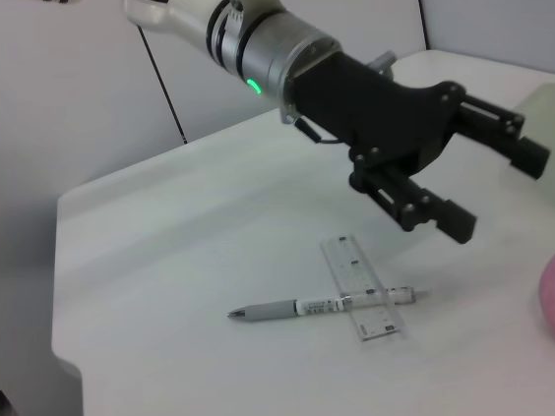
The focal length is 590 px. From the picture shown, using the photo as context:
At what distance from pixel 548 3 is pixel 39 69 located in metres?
0.608

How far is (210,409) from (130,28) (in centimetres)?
58.2

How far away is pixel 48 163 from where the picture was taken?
806mm

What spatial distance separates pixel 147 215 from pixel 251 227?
157 mm

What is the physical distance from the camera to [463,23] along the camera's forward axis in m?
0.824

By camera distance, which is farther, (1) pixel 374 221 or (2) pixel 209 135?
(2) pixel 209 135

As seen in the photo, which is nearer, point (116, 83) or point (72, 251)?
point (72, 251)

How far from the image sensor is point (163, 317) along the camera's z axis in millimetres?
480

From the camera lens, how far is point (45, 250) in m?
0.837

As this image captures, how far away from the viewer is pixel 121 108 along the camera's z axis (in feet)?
2.728

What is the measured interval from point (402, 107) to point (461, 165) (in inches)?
8.76

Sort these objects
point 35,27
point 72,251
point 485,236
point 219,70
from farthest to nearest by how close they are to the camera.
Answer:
1. point 219,70
2. point 35,27
3. point 72,251
4. point 485,236

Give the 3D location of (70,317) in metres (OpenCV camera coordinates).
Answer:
(-0.182, 0.096, 0.524)

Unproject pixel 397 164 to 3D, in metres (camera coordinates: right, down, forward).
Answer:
(0.073, -0.027, 0.366)

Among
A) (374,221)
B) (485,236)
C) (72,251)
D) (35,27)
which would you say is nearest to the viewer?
(485,236)

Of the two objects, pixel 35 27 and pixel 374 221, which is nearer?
pixel 374 221

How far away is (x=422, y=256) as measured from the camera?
452mm

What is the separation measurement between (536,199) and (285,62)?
233 millimetres

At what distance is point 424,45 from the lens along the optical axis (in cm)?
93.5

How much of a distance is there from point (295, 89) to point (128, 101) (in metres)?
0.488

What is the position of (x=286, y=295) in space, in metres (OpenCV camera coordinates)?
(0.007, 0.068, 0.457)

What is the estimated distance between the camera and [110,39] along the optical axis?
2.605 feet

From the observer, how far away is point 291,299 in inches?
17.05
